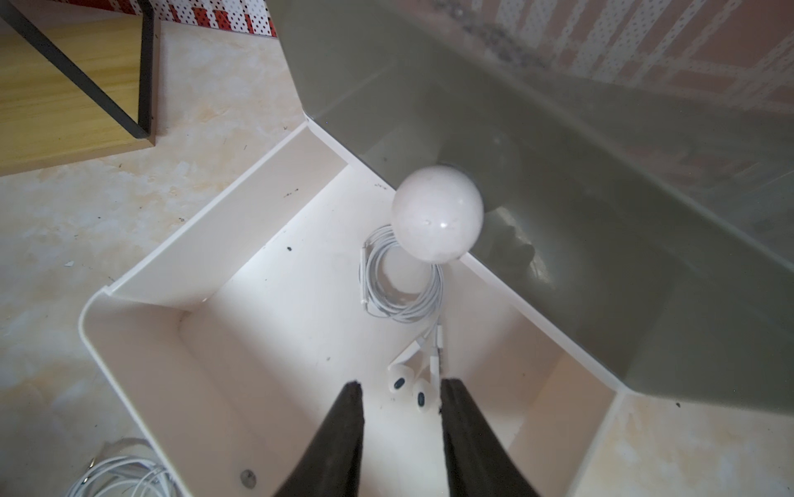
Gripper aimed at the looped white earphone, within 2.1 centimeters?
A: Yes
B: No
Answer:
B: No
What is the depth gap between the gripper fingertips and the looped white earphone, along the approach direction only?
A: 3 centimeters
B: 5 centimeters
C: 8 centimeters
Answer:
B: 5 centimeters
